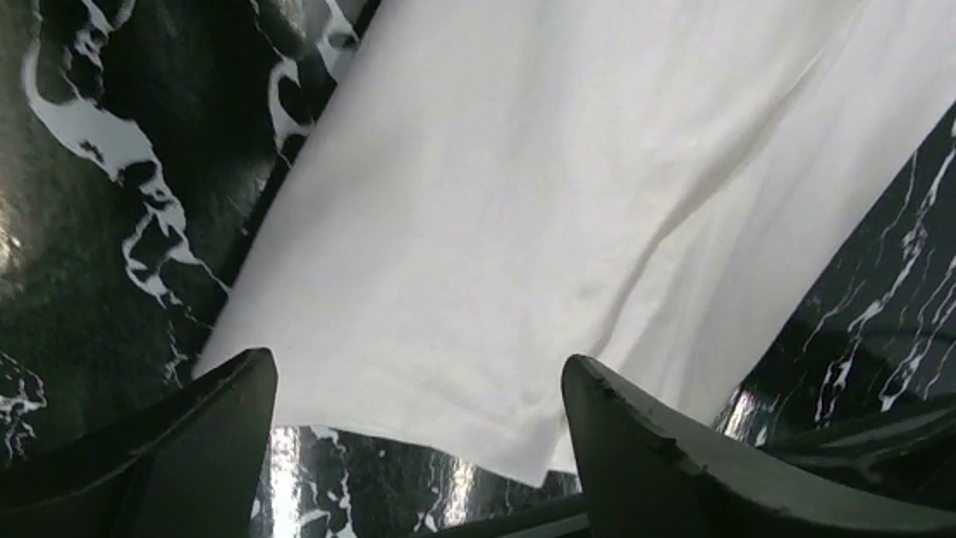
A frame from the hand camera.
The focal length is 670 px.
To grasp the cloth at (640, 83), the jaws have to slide right.
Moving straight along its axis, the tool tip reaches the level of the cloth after 10.5 cm.
